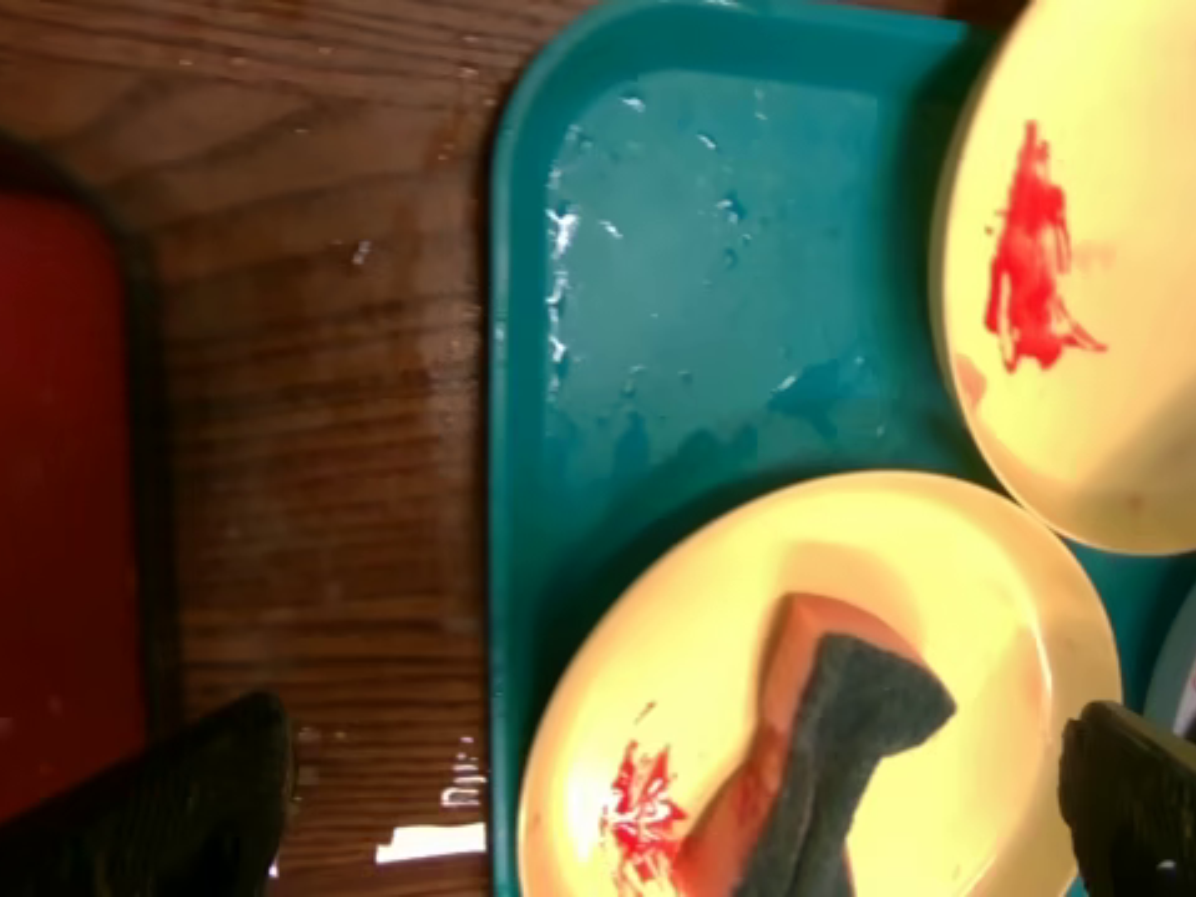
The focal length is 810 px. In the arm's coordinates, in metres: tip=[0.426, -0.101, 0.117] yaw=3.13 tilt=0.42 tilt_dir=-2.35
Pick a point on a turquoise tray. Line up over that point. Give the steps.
Turquoise tray: pixel (718, 145)
Going straight down, the gripper lands at: (539, 510)
Offset right in the image ≈ 0.047 m
Offset up in the image ≈ 0.093 m
Image right, in the arm's axes = (cos(yaw), sin(yaw)) = (cos(3.13), sin(3.13)) = (-1.000, 0.012)
Image up, in the arm's axes = (-sin(yaw), cos(yaw)) = (-0.012, -1.000)
Move = offset right * image right + offset up * image up = 0.047 * (-1.000, 0.012) + 0.093 * (-0.012, -1.000) = (-0.048, -0.092) m
Target = tip + move = (0.426, -0.101) + (-0.048, -0.092) = (0.378, -0.193) m
Distance to move = sqrt((-0.048)^2 + (-0.092)^2) = 0.104 m
Lined up before moving (within 0.02 m)? 0.104 >= 0.02, so no
